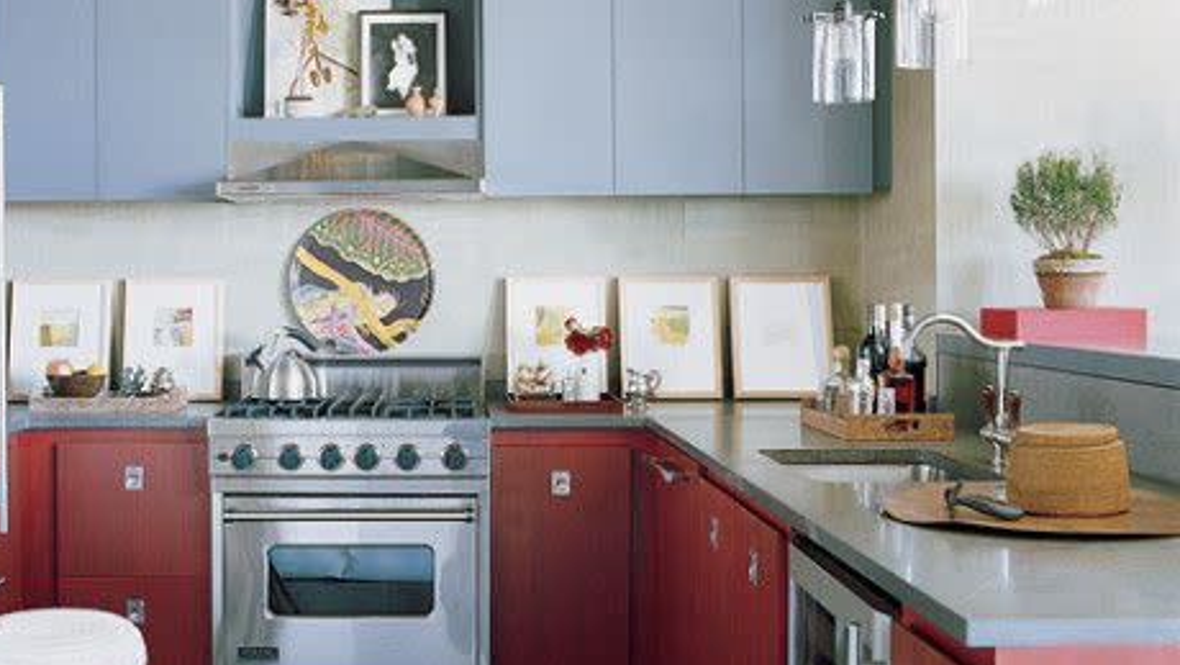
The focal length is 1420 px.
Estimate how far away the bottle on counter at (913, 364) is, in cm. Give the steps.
Edge pixels: (907, 303), (920, 412)
Physical span ≈ 27.5 cm
Span in the image = √((920 - 907)² + (412 - 303)²) = 110 px
Distance from the camera = focal length · physical span / span in the image = 1420 · 27.5 / 110 = 355.0 cm
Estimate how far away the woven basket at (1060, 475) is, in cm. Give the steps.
Edge pixels: (1004, 471), (1130, 471)
Physical span ≈ 19.7 cm
Span in the image = 1130 - 1004 = 126 px
Distance from the camera = focal length · physical span / span in the image = 1420 · 19.7 / 126 = 222.0 cm
